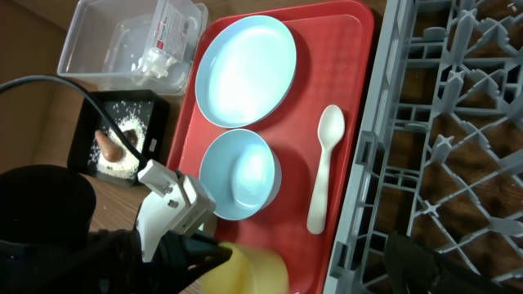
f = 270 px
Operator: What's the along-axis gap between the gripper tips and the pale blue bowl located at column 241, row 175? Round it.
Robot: 27 cm.
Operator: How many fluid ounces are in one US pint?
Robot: 16 fluid ounces
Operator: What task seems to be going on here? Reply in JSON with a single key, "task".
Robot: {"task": "arranging or picking up dishes on a tray"}
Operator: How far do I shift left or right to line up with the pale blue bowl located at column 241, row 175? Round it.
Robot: Left: 3 cm.
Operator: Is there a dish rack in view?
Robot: Yes, there is.
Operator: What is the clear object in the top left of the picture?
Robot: A clear plastic container
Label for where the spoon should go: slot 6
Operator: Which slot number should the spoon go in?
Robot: The spoon should go in slot 6.
